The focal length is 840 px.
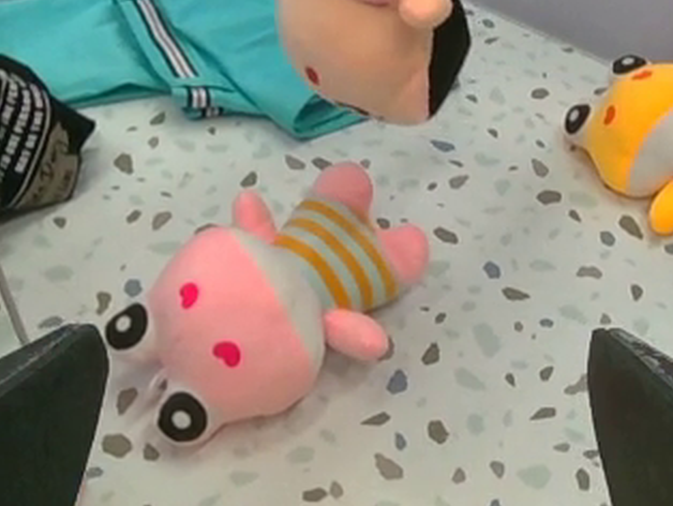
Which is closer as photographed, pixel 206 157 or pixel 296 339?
pixel 296 339

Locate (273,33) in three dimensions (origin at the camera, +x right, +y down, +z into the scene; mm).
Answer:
(-54, -189, 714)

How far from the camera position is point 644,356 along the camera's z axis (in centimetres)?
12.1

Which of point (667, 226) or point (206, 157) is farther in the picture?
point (206, 157)

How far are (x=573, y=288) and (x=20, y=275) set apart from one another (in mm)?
387

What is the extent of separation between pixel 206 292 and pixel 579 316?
0.265 meters

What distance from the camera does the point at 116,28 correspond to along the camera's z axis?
0.760 metres

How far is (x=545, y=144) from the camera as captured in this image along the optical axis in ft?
2.300

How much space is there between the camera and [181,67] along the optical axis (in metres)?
0.701

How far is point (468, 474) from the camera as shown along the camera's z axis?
0.496m

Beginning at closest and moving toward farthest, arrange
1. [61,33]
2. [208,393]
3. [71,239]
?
[208,393], [71,239], [61,33]

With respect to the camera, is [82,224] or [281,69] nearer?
[82,224]

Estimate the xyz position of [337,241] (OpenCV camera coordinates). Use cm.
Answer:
(0.1, -0.8, 52.9)

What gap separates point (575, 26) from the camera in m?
0.846

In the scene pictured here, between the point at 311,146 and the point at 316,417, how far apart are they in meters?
0.251

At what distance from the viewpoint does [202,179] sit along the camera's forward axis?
0.656m

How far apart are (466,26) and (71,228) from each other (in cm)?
33.0

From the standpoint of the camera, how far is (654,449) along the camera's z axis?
112 millimetres

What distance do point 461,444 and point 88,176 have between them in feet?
1.147

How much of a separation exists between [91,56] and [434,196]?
12.88 inches

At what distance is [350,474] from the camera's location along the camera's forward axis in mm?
495

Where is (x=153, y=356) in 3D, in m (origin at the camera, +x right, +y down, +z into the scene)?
(-0.105, 0.059, 0.493)

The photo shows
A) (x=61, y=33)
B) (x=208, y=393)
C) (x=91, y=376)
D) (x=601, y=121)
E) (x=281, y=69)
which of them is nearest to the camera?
(x=91, y=376)
